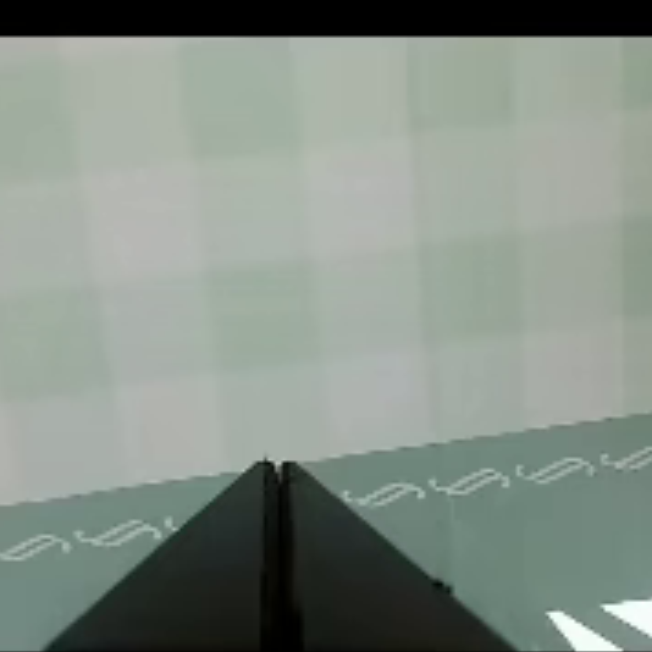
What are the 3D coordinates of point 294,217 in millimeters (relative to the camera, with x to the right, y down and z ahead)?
(-11, -39, 318)

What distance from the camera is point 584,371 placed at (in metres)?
0.34

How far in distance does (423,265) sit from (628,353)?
0.09m

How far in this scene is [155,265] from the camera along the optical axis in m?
0.32

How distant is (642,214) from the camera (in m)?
0.33

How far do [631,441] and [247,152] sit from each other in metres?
0.19

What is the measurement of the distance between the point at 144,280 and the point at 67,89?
70mm

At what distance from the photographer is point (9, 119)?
0.981 feet

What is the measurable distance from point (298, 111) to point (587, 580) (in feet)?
0.72

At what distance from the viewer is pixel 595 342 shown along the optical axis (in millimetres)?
341

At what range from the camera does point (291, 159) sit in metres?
0.31

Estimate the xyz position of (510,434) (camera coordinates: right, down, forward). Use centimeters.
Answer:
(7.2, 4.2, 34.5)

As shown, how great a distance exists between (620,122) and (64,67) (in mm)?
198

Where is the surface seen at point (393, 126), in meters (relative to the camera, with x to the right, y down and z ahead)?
(0.024, -0.071, 0.317)

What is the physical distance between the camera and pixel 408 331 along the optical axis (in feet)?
1.09

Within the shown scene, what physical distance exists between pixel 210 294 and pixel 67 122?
0.253 ft

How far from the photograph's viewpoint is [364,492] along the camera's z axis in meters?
0.34

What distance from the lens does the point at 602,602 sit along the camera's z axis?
365 millimetres
